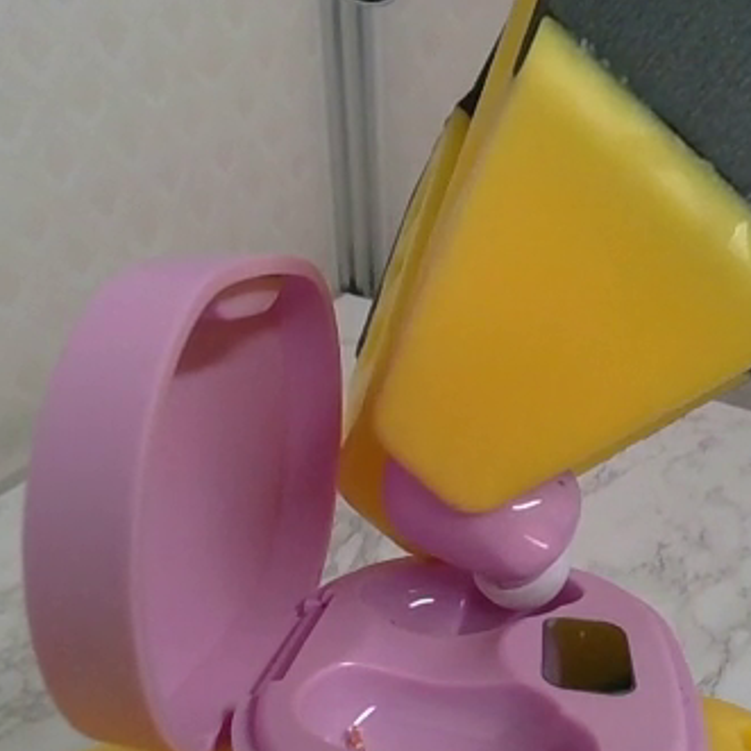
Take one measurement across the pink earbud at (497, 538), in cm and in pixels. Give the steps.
Actual span ≈ 1.8 cm
Edge pixels: (400, 531), (568, 544)
Apparent span = √((568 − 400)² + (544 − 531)²) = 169 px
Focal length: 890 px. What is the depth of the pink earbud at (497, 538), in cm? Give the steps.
Depth = focal length × actual span / apparent span = 890 × 1.8 / 169 = 9.5 cm
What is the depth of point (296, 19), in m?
0.765
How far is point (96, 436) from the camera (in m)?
0.066
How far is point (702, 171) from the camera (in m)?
0.071
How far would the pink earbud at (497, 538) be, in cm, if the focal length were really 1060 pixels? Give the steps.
Depth = focal length × actual span / apparent span = 1060 × 1.8 / 169 = 11.3 cm
